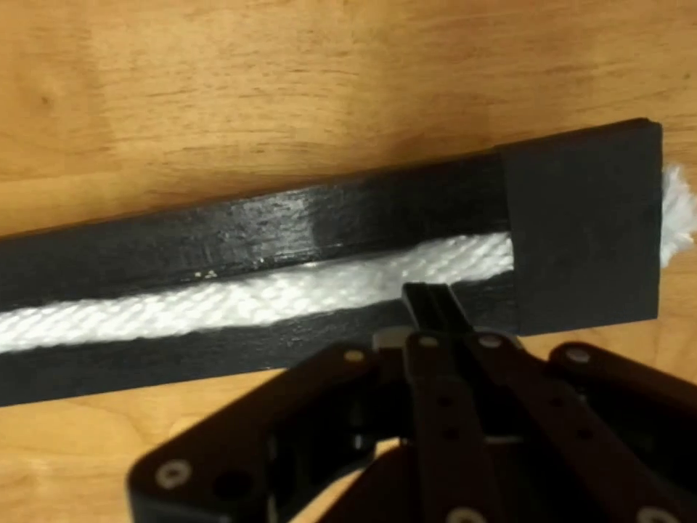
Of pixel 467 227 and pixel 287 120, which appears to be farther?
pixel 287 120

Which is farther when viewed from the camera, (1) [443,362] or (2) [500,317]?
(2) [500,317]

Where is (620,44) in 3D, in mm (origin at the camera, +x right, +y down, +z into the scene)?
(107, -85, 213)

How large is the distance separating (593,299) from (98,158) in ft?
0.697

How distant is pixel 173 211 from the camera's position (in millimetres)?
189

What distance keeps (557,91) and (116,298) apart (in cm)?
19.3

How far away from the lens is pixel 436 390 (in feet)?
0.330

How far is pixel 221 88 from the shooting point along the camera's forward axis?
0.224 metres

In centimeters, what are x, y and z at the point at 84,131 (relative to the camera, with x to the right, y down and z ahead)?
(-11.6, -5.7, 23.2)

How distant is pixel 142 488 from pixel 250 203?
0.389 feet

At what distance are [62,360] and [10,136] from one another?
106 millimetres

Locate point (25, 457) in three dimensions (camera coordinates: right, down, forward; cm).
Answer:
(-18.1, 11.0, 29.4)

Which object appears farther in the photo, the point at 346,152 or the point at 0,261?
the point at 346,152

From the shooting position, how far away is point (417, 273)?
0.619 ft

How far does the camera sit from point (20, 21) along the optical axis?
0.218m

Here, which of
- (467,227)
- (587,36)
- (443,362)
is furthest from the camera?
(587,36)

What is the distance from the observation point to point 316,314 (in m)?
0.197

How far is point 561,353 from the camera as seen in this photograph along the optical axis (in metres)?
0.124

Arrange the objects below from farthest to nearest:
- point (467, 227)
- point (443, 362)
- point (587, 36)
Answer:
1. point (587, 36)
2. point (467, 227)
3. point (443, 362)

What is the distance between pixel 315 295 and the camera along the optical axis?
0.636ft

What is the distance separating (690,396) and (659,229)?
0.093 m

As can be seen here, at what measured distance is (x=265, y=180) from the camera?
0.236 metres

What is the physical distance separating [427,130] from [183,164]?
0.108 m
